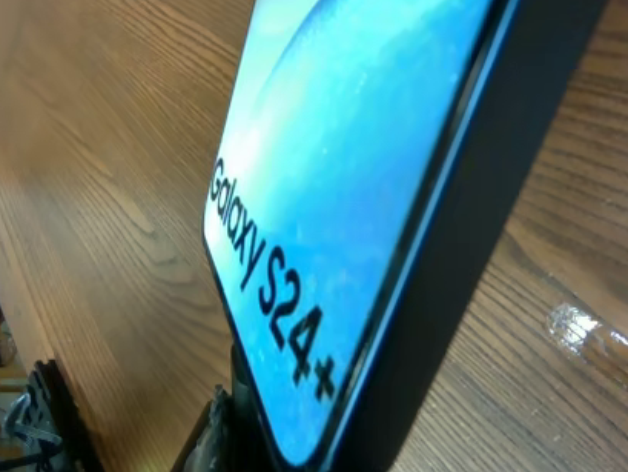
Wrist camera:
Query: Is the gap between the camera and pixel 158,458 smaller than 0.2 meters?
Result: no
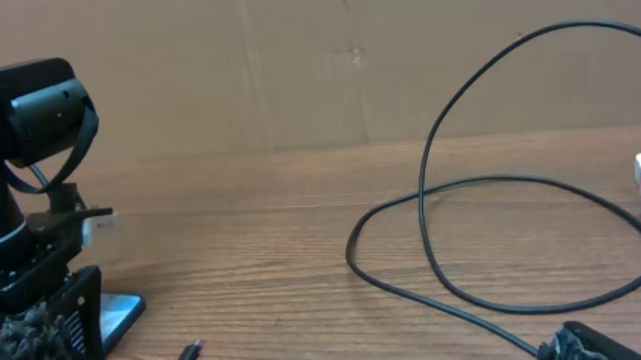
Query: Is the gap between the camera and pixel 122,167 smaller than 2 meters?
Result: yes
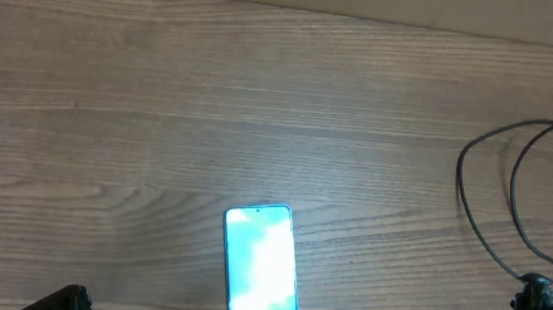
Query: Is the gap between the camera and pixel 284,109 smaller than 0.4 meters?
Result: no
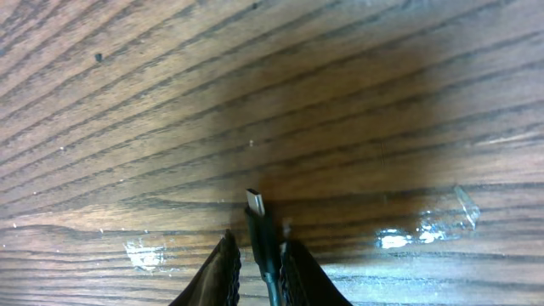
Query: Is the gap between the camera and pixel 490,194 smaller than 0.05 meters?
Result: no
